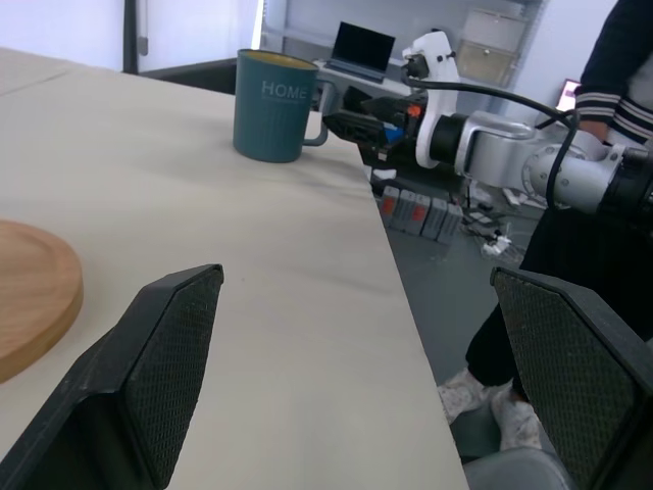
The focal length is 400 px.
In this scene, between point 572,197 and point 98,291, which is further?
point 572,197

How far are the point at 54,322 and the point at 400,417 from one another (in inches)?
6.78

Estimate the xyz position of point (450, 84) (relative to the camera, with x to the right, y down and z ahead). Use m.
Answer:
(0.119, -0.156, 0.380)

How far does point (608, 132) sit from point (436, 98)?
58.7cm

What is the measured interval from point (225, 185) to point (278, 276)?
0.464 feet

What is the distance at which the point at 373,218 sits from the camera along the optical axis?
0.379 meters

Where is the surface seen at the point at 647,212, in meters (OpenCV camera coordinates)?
(0.257, -0.028, 0.316)

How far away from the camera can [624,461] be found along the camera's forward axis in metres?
0.061

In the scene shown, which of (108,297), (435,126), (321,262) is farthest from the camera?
(435,126)

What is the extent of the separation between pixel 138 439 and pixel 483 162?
39.0cm

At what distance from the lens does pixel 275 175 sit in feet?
1.385

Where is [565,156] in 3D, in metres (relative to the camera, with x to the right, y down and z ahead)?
(0.211, -0.080, 0.349)

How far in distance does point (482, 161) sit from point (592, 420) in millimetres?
357

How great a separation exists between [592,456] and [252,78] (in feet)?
1.386

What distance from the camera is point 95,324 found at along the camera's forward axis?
0.209 metres

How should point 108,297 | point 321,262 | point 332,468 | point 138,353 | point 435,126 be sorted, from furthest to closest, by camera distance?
point 435,126 > point 321,262 > point 108,297 > point 332,468 > point 138,353

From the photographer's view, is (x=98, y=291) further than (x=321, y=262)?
No

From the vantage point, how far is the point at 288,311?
248 mm

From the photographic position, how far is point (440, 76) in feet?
1.266

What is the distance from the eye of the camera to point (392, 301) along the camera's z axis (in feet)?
0.908

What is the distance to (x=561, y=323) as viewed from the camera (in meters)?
0.075

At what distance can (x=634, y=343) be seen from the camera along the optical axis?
6.4cm
